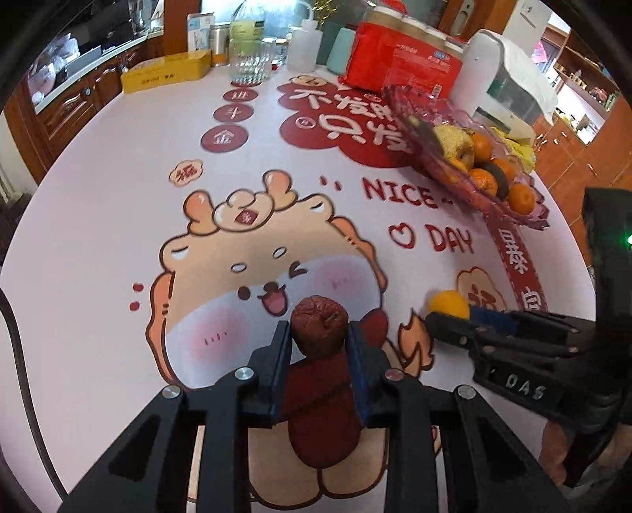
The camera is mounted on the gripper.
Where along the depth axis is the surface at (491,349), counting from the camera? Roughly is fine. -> 3 inches
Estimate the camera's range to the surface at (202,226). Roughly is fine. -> 7 inches
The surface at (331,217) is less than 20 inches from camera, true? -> yes
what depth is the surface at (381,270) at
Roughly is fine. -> 7 inches
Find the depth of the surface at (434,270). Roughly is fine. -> 8 inches
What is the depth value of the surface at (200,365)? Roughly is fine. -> 5 inches
